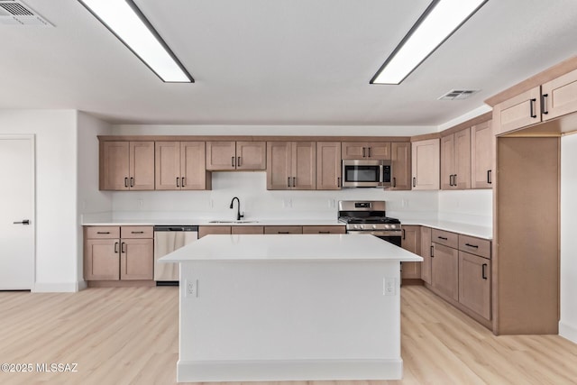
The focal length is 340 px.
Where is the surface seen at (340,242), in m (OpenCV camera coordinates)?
(0.44, 0.42, 2.86)

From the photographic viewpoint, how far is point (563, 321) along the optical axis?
120 inches

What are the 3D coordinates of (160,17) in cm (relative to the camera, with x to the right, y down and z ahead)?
(-81, -111, 213)

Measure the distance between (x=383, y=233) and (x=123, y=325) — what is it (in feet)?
11.2

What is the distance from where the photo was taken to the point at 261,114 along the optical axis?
469cm

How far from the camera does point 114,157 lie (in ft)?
16.5

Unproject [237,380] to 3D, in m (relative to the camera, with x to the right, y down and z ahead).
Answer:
(-0.36, 1.32, 2.35)

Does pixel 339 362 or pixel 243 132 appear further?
pixel 243 132

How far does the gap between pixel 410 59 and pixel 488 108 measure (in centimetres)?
206

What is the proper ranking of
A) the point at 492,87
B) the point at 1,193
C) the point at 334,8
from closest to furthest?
1. the point at 334,8
2. the point at 492,87
3. the point at 1,193

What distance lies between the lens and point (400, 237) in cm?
481

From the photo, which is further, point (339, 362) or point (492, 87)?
point (492, 87)

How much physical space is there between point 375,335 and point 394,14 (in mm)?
2152

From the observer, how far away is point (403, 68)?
294cm

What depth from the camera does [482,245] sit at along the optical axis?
3.29m

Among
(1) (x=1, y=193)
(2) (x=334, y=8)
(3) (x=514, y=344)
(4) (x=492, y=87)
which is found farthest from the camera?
(1) (x=1, y=193)

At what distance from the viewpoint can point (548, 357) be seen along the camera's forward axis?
2660 mm

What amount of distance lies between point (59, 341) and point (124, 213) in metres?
2.60

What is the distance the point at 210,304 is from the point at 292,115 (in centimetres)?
308

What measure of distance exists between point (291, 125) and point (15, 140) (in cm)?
381

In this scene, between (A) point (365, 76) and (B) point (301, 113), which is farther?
(B) point (301, 113)

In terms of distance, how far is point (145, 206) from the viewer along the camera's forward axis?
17.5 ft

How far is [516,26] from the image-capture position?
7.35 feet
